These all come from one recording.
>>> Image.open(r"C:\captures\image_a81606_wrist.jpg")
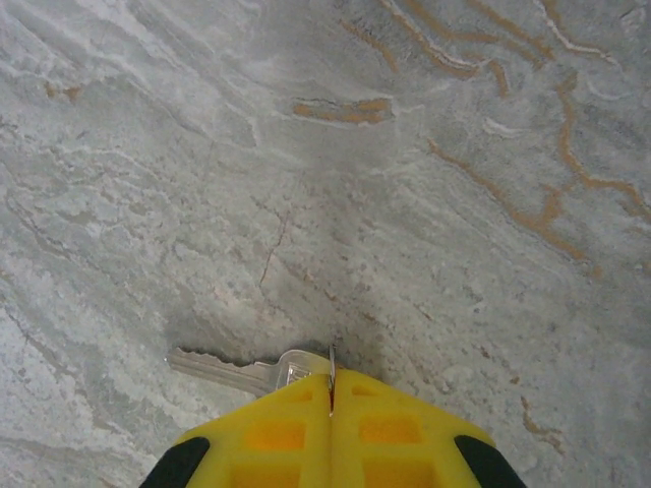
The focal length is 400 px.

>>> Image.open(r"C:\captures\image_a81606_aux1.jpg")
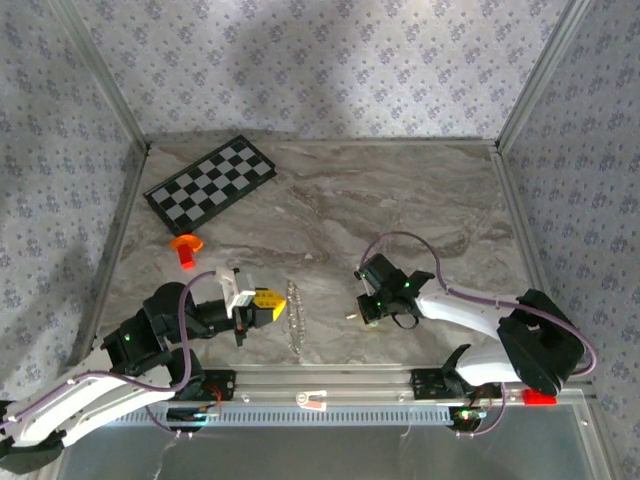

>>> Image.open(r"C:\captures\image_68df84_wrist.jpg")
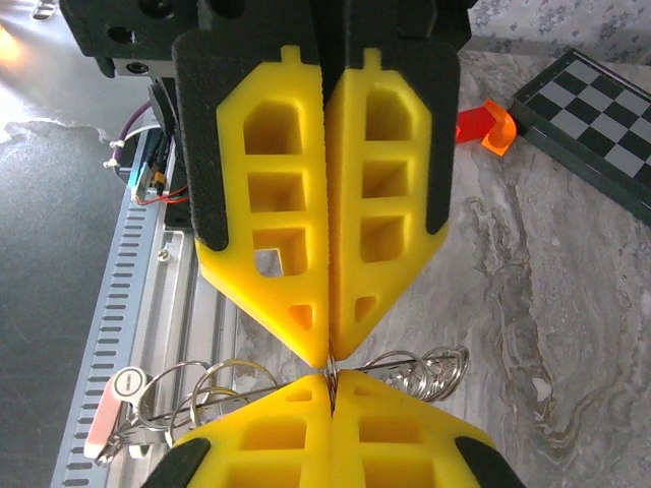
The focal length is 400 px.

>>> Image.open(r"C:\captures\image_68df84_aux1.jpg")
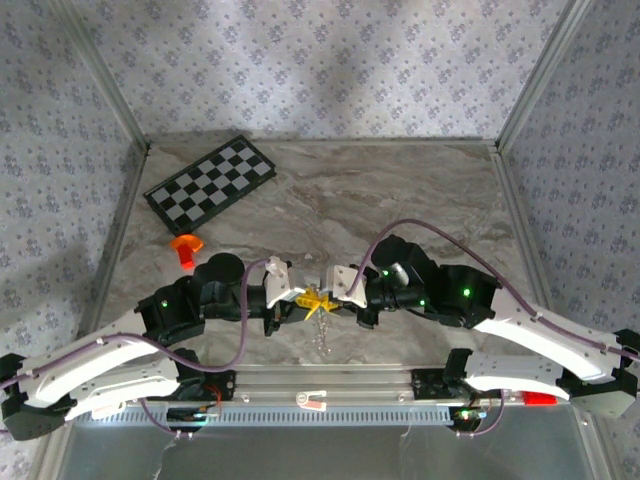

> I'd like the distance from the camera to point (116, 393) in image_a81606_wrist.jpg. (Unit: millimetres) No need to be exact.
119
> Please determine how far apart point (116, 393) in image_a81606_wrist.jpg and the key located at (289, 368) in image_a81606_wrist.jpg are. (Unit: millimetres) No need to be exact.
57
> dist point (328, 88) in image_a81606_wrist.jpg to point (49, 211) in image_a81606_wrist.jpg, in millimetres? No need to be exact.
90
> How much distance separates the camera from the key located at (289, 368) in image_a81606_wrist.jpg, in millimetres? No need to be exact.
105
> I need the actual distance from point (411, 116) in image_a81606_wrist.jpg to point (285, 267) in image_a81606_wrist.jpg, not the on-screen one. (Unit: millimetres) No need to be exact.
48
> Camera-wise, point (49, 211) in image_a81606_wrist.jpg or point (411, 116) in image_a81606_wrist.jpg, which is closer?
point (411, 116) in image_a81606_wrist.jpg
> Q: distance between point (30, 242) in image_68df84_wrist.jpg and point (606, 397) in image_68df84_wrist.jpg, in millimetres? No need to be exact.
584
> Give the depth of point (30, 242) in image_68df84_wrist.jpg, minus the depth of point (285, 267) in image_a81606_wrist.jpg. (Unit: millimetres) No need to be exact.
286
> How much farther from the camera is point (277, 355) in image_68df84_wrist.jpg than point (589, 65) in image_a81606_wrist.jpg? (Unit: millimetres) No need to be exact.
281
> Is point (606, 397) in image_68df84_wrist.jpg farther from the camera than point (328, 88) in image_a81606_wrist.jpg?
yes
